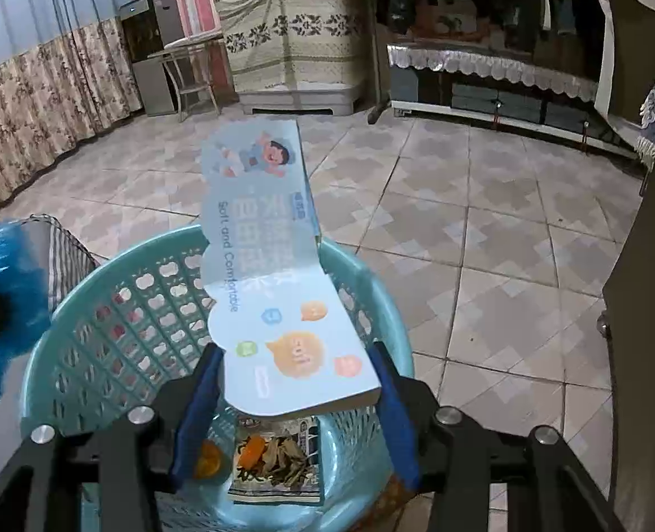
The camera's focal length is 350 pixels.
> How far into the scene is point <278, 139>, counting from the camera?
159 mm
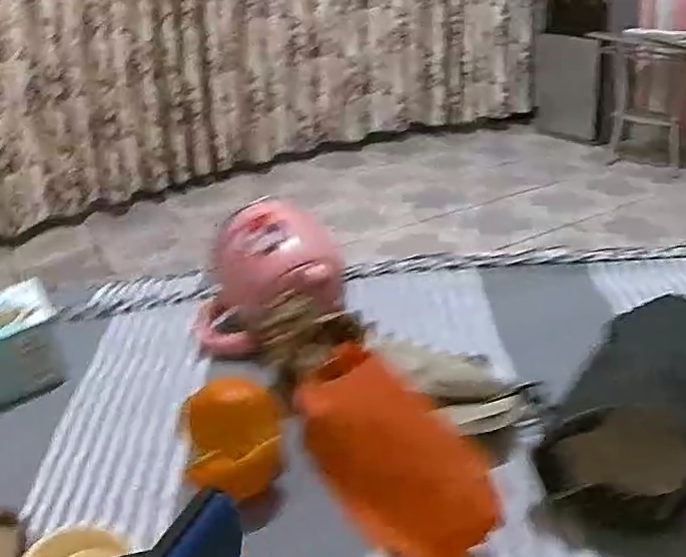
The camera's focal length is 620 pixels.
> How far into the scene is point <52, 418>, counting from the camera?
340 mm
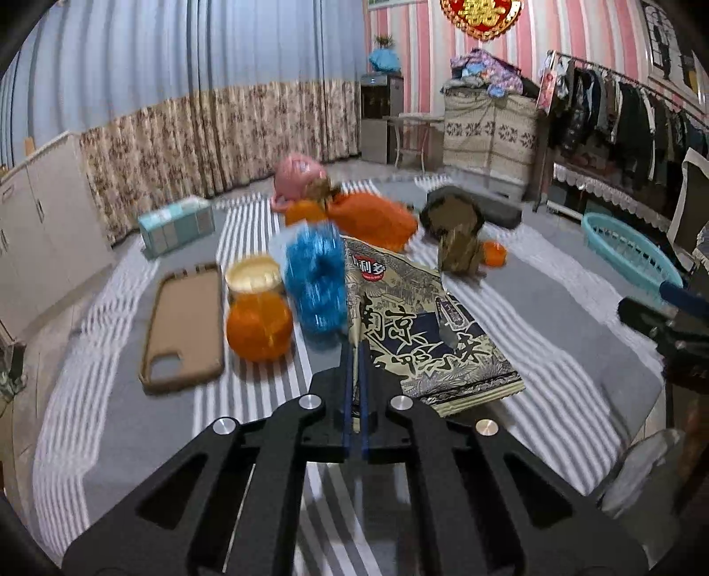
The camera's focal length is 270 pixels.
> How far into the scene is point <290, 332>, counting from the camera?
179 mm
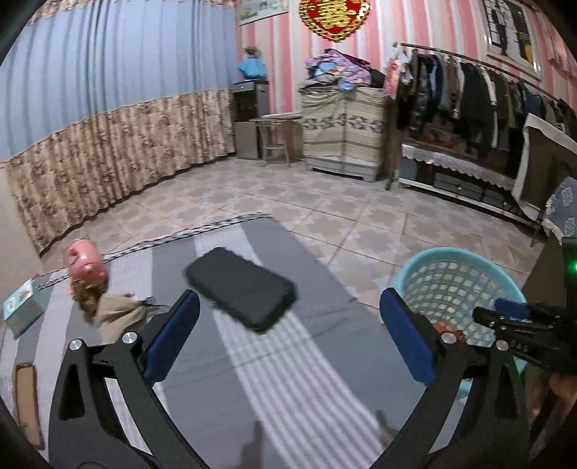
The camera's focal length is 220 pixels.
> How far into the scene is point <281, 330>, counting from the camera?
231 mm
